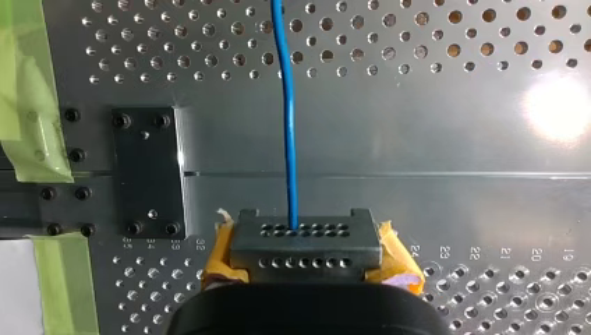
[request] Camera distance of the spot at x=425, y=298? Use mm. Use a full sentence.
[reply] The distance between the lens and the spot at x=425, y=298 is 308 millimeters.
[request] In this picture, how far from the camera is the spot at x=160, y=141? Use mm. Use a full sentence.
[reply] The range from the camera to the spot at x=160, y=141 is 305 millimeters.
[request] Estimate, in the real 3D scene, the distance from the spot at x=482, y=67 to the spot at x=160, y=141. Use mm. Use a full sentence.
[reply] The actual distance between the spot at x=482, y=67 and the spot at x=160, y=141 is close to 224 millimeters.
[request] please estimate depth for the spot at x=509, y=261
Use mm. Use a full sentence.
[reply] The depth at the spot at x=509, y=261 is 290 millimeters.
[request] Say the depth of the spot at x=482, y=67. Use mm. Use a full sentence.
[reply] The camera is separated from the spot at x=482, y=67 by 266 millimeters.
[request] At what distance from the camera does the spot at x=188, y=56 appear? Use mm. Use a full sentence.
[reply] The camera is separated from the spot at x=188, y=56 by 292 millimeters.
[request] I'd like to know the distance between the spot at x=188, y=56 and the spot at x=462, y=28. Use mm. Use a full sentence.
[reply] The vector from the spot at x=188, y=56 to the spot at x=462, y=28 has a length of 181 millimeters.
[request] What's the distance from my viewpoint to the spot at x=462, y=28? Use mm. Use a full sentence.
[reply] The estimated depth of the spot at x=462, y=28 from the camera is 263 millimeters.
